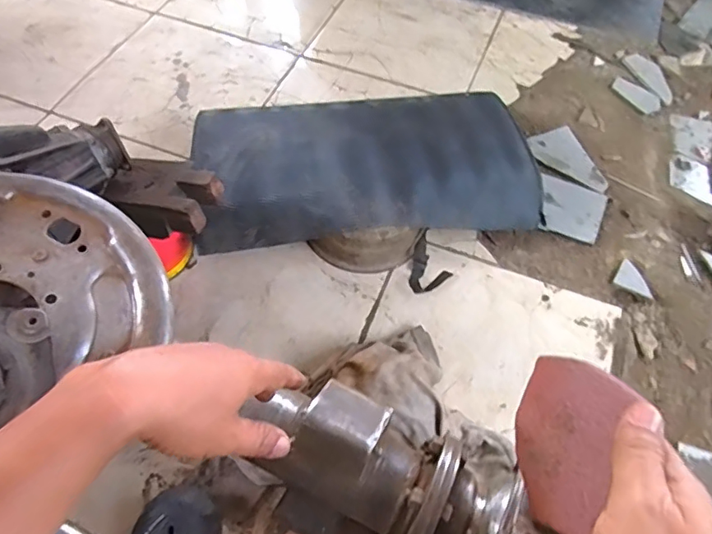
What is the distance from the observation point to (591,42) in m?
1.245

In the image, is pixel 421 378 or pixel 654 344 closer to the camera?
pixel 421 378

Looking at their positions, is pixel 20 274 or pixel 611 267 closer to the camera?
pixel 20 274

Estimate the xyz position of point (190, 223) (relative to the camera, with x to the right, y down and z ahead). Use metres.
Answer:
(-0.225, -0.059, 0.720)

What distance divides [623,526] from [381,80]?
1080mm

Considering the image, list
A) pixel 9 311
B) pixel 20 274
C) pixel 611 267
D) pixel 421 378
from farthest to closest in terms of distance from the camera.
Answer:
pixel 611 267 → pixel 421 378 → pixel 20 274 → pixel 9 311

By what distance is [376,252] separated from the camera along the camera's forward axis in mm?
900

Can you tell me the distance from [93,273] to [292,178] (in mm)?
424

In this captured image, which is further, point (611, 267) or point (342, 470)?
point (611, 267)

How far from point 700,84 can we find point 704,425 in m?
0.803

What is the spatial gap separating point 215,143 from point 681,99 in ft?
3.303

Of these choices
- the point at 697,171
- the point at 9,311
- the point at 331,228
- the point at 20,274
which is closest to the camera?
the point at 9,311

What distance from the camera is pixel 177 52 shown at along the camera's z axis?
1189mm

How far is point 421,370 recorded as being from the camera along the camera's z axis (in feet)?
2.518

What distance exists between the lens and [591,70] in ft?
3.959

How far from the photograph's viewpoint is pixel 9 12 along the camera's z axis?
120.4 centimetres

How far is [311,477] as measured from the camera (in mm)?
457

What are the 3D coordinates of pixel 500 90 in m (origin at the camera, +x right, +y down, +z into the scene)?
(0.320, -0.392, 1.178)

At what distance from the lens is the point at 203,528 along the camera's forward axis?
0.671 m

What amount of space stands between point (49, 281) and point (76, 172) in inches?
9.62

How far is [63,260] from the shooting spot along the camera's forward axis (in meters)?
0.494

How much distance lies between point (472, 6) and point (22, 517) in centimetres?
137.6

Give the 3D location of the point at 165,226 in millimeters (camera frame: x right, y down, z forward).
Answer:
(-261, -56, 728)
